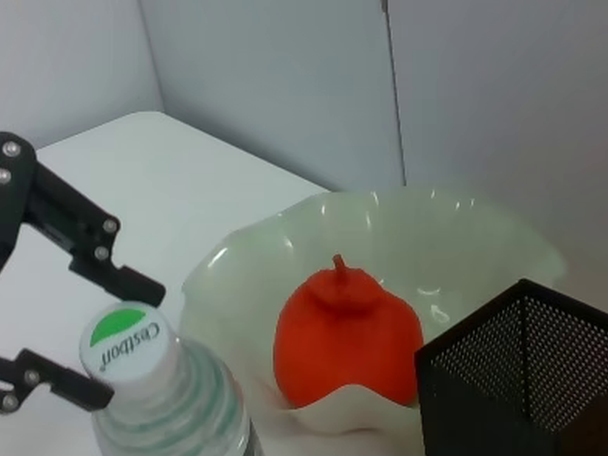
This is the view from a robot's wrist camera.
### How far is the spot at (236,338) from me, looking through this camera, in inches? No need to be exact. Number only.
22

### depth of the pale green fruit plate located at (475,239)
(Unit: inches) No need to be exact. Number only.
23

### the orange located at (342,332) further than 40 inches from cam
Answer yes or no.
No

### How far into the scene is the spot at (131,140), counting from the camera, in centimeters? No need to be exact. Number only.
90

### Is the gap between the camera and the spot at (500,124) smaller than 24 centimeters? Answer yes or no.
No

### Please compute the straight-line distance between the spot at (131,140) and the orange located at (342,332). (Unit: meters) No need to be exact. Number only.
0.46

